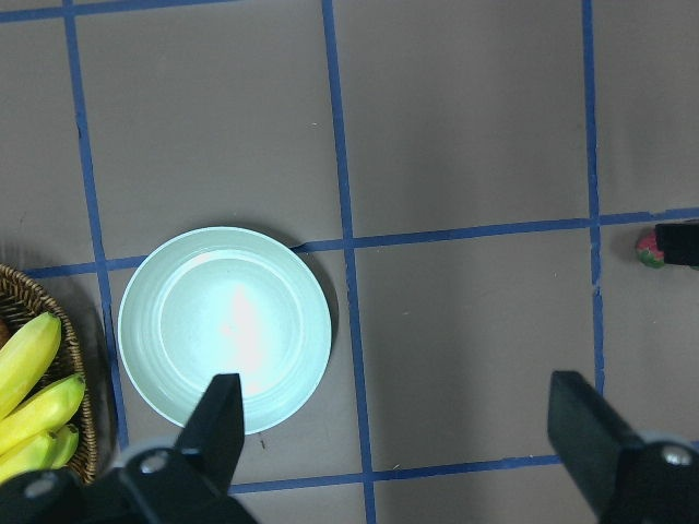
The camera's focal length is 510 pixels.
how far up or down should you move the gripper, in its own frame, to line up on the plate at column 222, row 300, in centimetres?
Down by 6.8 centimetres

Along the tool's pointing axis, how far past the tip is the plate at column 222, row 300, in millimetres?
320 millimetres

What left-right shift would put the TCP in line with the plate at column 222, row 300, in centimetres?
Left by 14.9 centimetres

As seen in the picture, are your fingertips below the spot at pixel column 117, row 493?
No

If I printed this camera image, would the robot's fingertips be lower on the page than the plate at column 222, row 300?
Yes

